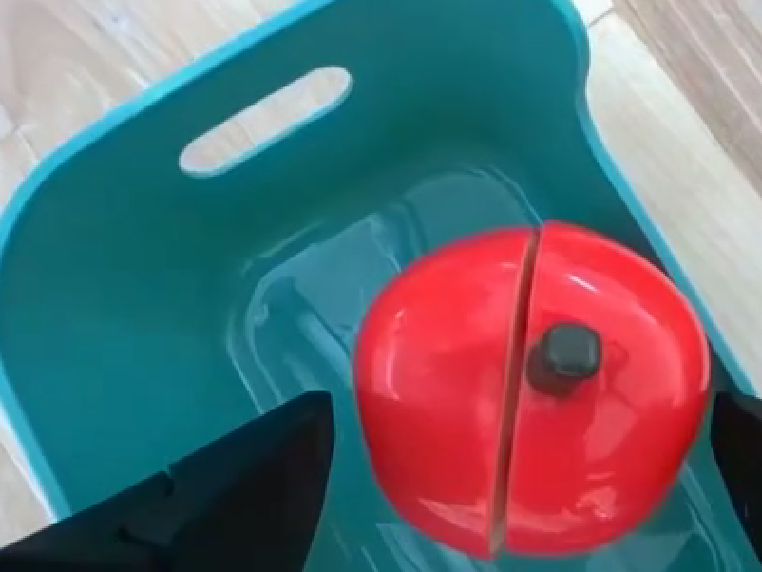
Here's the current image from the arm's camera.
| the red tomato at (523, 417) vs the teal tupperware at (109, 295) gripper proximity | red tomato |
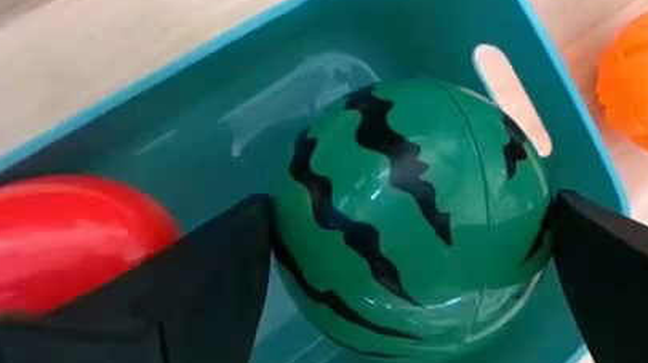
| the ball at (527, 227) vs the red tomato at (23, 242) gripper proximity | ball |
